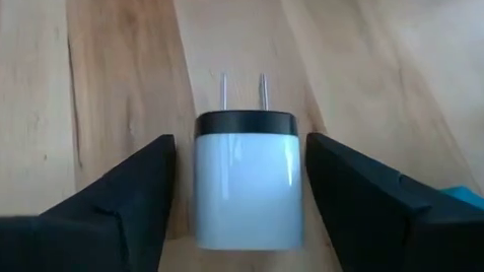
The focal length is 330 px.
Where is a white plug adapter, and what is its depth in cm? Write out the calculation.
Pixel: (249, 186)
Endpoints: (248, 110), (248, 250)
Size in the image = 250 − 110 = 140 px
True size ≈ 3.4 cm
Depth = focal length × true size / size in the image = 330 × 3.4 / 140 = 8.0 cm
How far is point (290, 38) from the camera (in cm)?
13.2
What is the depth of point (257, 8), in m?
0.138
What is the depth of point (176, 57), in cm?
12.8
